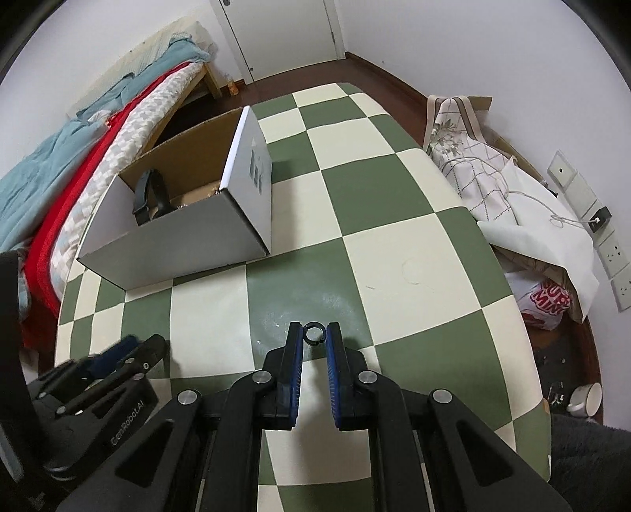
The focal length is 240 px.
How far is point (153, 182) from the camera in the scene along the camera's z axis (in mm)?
204

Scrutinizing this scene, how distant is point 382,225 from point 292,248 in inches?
2.71

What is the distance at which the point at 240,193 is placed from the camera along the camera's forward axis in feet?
0.45

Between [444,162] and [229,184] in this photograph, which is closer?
[229,184]

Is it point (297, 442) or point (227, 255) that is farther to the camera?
point (227, 255)

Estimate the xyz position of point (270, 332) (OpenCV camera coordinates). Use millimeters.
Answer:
(-28, 42, 153)

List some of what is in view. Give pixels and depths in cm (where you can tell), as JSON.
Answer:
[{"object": "box", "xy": [189, 232], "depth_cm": 14.3}, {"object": "white bowl", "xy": [587, 398]}]

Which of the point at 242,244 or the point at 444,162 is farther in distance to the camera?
the point at 444,162

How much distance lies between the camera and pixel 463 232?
155 millimetres

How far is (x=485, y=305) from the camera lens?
0.13m

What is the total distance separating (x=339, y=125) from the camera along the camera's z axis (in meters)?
0.25

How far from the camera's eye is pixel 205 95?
1.65 meters

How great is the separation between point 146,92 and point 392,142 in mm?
1408

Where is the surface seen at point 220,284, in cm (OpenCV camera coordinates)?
(-7.3, 1.3, 17.9)

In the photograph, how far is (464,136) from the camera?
0.53m

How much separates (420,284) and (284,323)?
9.2 cm

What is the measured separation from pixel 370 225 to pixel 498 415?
0.16 m

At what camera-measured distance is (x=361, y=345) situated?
13.7 centimetres
